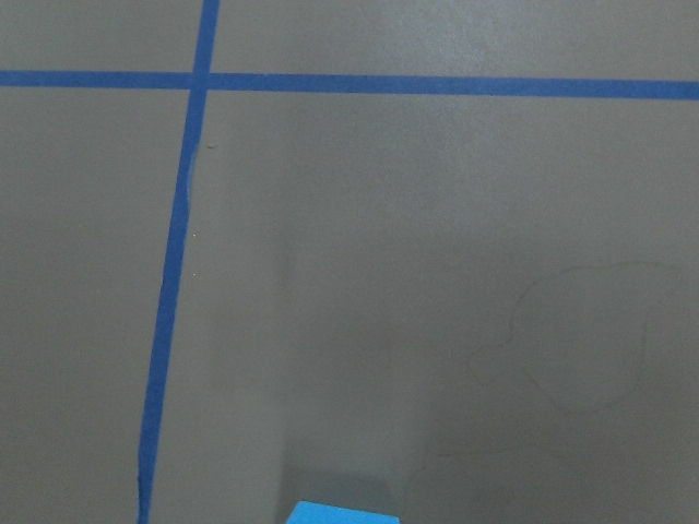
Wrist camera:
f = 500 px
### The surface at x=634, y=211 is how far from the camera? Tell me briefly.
In this image, the depth of the surface at x=634, y=211 is roughly 248 millimeters.

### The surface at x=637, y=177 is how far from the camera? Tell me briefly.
In this image, the depth of the surface at x=637, y=177 is roughly 250 millimeters.

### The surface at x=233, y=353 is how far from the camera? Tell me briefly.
In this image, the depth of the surface at x=233, y=353 is roughly 257 millimeters.

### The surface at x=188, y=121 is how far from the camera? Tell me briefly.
In this image, the depth of the surface at x=188, y=121 is roughly 278 millimeters.

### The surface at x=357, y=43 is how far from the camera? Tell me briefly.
In this image, the depth of the surface at x=357, y=43 is roughly 274 millimeters.

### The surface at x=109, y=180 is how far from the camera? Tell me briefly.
In this image, the depth of the surface at x=109, y=180 is roughly 277 millimeters.

